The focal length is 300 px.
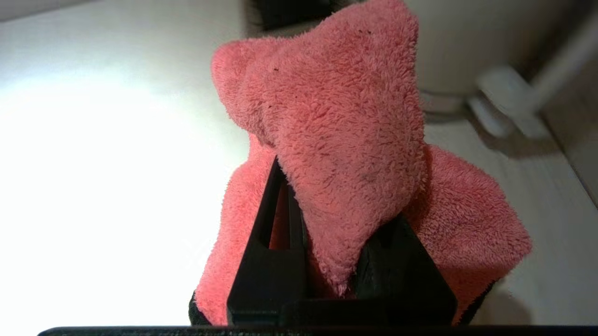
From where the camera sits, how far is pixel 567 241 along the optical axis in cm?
24.7

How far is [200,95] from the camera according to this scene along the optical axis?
0.362 metres

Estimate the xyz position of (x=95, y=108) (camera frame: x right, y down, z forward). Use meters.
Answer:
(-0.260, -0.077, 0.376)

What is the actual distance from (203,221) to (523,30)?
30.1cm

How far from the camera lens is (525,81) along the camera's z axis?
22.6cm

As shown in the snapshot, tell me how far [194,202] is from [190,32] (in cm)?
24.8

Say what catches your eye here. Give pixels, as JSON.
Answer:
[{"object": "cloth", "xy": [340, 139]}]

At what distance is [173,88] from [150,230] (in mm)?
177

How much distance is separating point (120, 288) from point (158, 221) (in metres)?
0.068

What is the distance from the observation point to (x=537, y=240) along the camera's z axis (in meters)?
0.251

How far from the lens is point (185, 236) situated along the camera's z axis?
0.292 meters

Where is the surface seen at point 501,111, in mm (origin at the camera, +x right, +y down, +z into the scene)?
(156, -45, 230)

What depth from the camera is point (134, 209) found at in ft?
1.020

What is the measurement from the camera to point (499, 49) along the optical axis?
0.214 m

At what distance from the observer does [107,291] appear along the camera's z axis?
0.916 feet

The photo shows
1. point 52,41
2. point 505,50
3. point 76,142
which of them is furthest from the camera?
point 52,41

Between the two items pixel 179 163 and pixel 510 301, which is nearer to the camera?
pixel 510 301

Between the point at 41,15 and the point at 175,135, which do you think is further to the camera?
the point at 41,15
